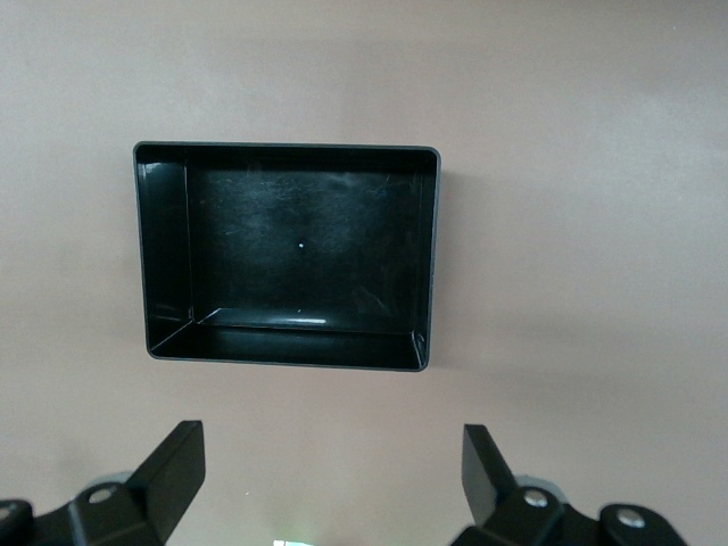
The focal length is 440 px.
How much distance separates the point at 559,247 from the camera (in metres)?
0.549

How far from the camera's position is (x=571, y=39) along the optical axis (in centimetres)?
50.6

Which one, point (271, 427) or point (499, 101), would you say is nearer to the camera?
point (499, 101)

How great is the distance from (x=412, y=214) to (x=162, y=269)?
0.305 metres

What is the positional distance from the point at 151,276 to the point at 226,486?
1.112ft

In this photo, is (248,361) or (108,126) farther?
(108,126)

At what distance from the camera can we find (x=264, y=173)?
550 millimetres

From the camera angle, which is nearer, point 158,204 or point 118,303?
point 158,204

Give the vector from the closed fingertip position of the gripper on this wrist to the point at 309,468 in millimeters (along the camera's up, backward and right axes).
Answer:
(-214, -458, -70)

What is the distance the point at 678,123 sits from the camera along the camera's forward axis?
51.6cm

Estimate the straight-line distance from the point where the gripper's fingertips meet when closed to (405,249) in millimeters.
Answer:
410

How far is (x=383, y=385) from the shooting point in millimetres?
594

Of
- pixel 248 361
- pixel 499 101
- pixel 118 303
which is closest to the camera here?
pixel 248 361

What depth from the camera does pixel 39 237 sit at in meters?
0.583

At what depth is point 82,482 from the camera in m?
0.648

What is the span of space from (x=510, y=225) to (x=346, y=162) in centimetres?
21.7

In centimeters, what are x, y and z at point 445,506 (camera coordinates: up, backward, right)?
(-33.0, -62.2, 11.1)

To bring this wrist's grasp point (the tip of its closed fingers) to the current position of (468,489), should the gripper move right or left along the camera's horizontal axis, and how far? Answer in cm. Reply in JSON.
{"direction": "right", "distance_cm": 4.3}

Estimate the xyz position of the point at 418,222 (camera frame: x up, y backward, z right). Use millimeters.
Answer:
(66, -551, 64)

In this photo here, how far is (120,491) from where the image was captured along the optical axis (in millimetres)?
107

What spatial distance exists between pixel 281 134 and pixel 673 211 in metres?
0.491

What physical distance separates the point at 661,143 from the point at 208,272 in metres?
0.583

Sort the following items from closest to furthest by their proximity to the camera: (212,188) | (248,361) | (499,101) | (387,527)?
(248,361), (499,101), (212,188), (387,527)

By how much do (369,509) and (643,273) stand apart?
1.606 ft

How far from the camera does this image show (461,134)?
20.93 inches

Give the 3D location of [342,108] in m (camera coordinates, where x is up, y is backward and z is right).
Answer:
(0.202, -0.534, -0.029)

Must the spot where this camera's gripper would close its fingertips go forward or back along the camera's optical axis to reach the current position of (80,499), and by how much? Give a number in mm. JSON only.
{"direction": "back", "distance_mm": 61}
